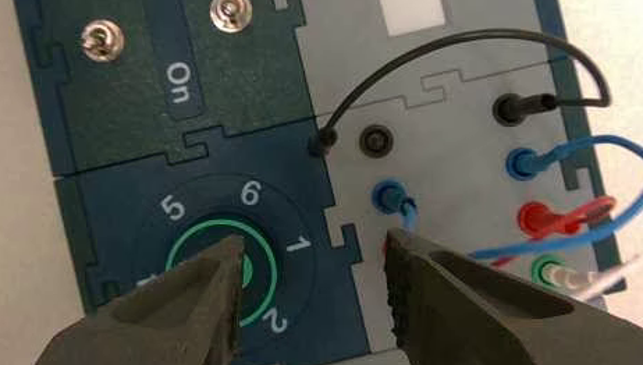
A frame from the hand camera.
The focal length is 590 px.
Query: Work out how far point (270, 326) is from the camera's viewpoint. Roughly is fine.
Result: About 244 mm
Query: Which sits in front relative to the camera, point (201, 337) or point (277, 322)?
Result: Point (201, 337)
Query: Depth reading at point (244, 173)? Roughly is fine.
Result: About 241 mm
Query: Is point (544, 64) more distant from the camera than 400 mm?
Result: No
